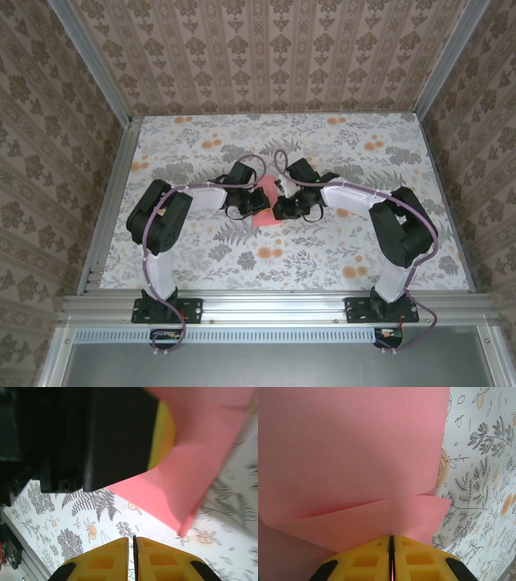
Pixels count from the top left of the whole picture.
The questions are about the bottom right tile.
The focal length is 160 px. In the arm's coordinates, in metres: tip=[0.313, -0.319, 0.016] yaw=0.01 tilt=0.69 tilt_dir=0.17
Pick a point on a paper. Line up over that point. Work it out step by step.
Paper: at (351, 447)
Spot straight below the gripper: (388, 539)
Error right in the image ≈ -0.019 m
Error up in the image ≈ 0.056 m
Image right, in the arm's axes = (cos(yaw), sin(yaw)) = (cos(0.01), sin(0.01)) = (1.000, 0.010)
Image up, in the arm's axes = (-sin(yaw), cos(yaw)) = (-0.010, 1.000)
Move = error right × image right + error up × image up = -0.019 × (1.000, 0.010) + 0.056 × (-0.010, 1.000) = (-0.020, 0.056) m
New position = tip + move = (0.313, -0.319) + (-0.020, 0.056) = (0.293, -0.263) m
Length of the move = √((-0.020)² + 0.056²) = 0.059 m
Lined up before the move (within 0.02 m)? 0.059 ≥ 0.02, so no
